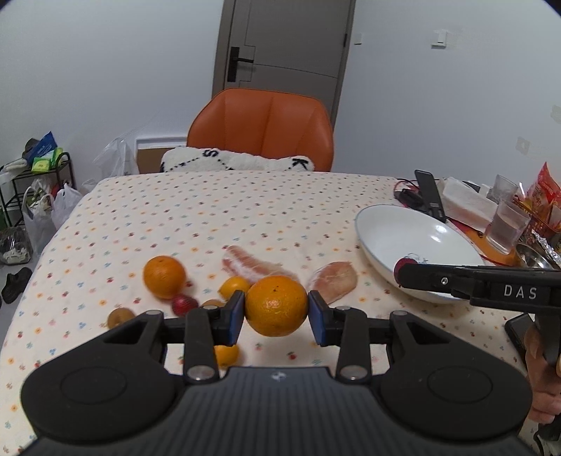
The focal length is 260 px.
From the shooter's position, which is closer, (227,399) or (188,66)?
(227,399)

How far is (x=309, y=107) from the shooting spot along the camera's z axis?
77.0 cm

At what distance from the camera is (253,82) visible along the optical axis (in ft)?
4.744

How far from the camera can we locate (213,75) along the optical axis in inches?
53.43

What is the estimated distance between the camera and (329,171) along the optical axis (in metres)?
0.758

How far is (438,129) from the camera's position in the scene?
939mm

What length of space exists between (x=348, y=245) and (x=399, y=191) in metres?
0.299

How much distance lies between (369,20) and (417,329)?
184.9 centimetres

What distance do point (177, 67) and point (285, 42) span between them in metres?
0.695

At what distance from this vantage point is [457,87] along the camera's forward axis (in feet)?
2.562

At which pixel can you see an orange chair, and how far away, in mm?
(261, 126), 820 mm

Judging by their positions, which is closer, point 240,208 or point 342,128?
point 240,208

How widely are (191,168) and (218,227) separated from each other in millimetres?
455

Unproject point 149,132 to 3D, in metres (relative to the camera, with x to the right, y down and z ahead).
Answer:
(-0.823, -0.654, 1.428)

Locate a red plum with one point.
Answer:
(182,304)

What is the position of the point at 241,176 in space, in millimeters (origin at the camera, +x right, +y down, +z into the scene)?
(-72, -115, 500)

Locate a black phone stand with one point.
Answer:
(431, 195)

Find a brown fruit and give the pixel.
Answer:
(120, 316)

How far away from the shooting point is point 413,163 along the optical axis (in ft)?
3.671

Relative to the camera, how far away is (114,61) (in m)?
1.084

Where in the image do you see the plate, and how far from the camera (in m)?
(403, 228), 0.374 m

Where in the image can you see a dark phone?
(519, 333)

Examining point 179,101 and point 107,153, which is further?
point 179,101
